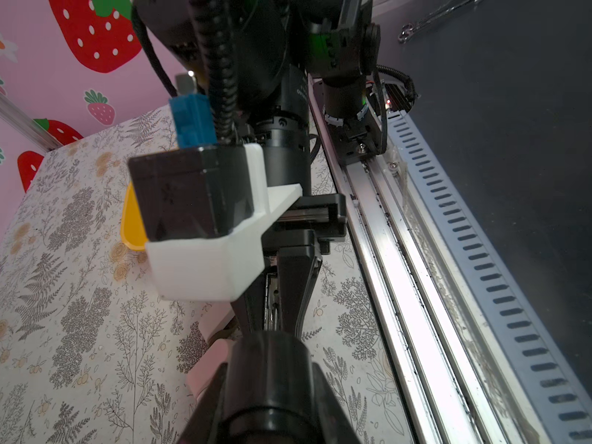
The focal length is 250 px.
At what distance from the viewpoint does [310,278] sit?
14.8cm

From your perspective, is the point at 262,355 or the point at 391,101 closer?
the point at 262,355

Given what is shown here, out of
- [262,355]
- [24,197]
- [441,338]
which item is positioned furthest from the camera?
[24,197]

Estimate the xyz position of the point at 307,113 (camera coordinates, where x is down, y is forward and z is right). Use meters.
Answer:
(-0.074, 0.187, 0.007)

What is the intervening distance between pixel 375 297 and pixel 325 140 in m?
0.24

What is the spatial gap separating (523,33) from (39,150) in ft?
3.62

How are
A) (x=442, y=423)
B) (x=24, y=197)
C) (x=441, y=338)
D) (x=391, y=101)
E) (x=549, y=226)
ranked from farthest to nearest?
1. (x=24, y=197)
2. (x=391, y=101)
3. (x=549, y=226)
4. (x=441, y=338)
5. (x=442, y=423)

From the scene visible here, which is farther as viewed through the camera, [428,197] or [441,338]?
[428,197]

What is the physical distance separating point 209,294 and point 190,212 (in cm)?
2.5

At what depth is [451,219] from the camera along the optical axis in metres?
0.31

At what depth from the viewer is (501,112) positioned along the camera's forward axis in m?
0.37

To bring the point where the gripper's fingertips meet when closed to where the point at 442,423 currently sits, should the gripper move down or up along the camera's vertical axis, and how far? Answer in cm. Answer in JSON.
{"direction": "down", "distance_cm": 10.9}

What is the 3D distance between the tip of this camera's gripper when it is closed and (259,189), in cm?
6.6

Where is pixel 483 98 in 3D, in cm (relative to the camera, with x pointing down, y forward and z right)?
(-16.3, 39.3, 26.4)

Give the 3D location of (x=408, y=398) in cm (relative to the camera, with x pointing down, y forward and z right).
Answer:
(15.4, 23.6, 10.3)

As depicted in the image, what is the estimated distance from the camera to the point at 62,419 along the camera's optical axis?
0.27 metres

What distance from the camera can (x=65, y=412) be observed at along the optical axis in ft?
0.91

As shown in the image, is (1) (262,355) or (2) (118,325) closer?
(1) (262,355)

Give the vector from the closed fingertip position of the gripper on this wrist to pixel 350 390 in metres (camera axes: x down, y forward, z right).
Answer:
(0.101, 0.153, 0.063)

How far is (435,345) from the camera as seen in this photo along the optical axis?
0.830ft

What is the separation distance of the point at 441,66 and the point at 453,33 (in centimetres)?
8.7

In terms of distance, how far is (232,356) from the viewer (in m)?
0.07

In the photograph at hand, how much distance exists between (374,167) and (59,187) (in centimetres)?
68.2

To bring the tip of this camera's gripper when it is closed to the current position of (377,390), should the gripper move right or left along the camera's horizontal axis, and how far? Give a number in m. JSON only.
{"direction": "right", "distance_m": 0.088}

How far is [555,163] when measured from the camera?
1.058ft

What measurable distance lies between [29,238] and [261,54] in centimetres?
64.7

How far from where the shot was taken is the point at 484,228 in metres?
0.30
